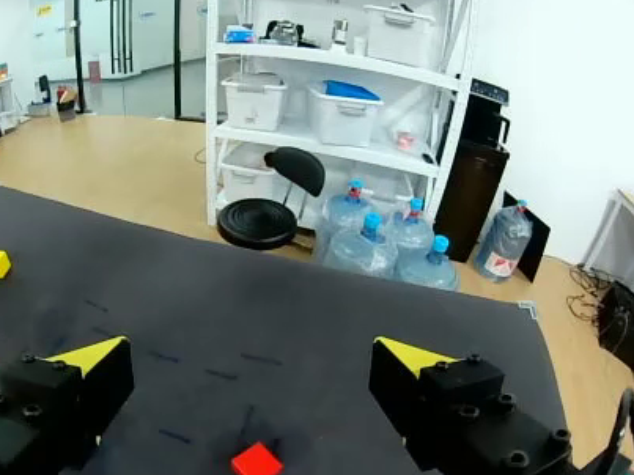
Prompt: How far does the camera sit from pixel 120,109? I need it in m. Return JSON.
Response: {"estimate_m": 3.22}

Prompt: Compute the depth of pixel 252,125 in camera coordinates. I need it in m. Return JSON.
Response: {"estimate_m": 1.48}

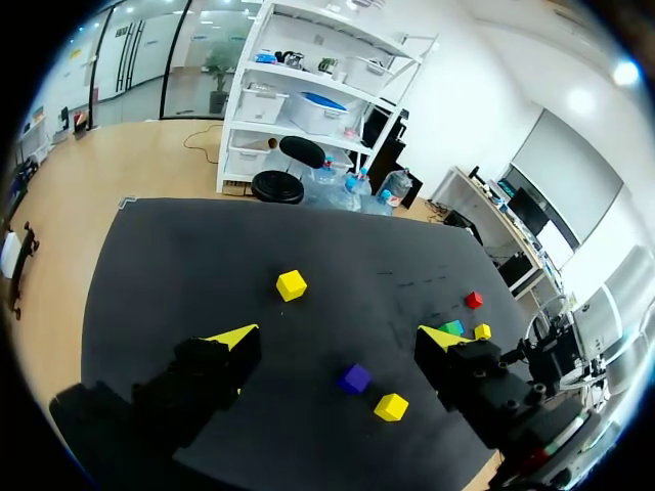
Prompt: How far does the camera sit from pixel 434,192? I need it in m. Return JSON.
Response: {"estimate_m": 2.72}

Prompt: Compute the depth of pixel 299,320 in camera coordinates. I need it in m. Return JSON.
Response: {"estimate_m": 0.29}

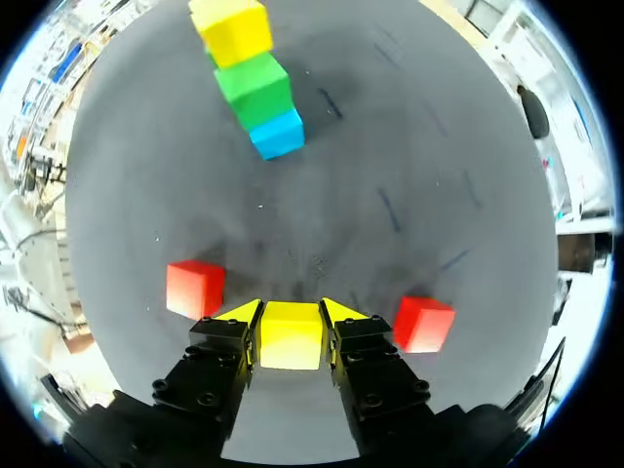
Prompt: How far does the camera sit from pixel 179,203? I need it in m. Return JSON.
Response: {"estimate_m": 0.14}

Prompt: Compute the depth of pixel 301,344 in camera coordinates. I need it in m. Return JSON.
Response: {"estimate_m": 0.09}

